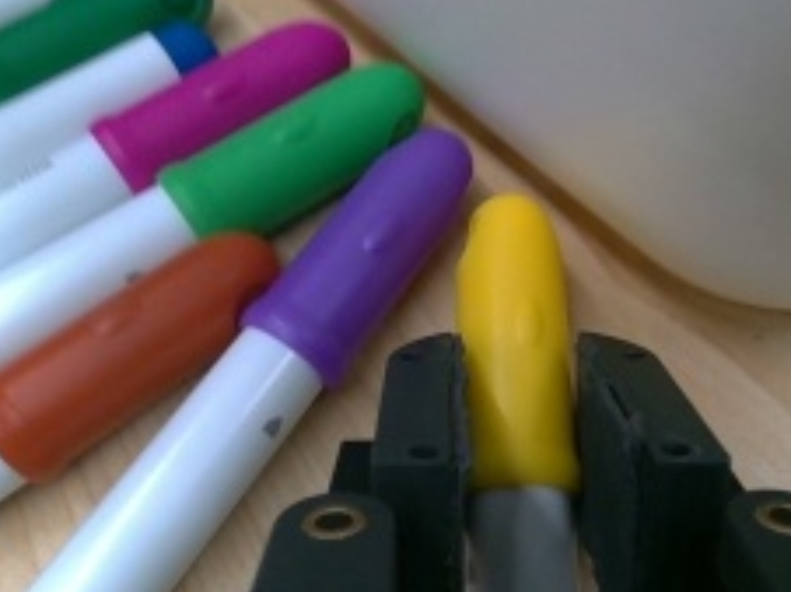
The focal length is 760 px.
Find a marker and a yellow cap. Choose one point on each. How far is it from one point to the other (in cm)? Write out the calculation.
Marker: at (113, 576), depth ≈ 9.4 cm
Yellow cap: at (509, 278), depth ≈ 9.8 cm
Difference across the image ≈ 6.2 cm
Depth difference = 9.8 − 9.4 = 0.4 cm
Distance = √(difference across the image² + depth difference²) = √(6.2² + 0.4²) = 6.2 cm
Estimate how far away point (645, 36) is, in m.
0.085
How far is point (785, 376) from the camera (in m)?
0.119
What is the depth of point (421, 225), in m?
0.109
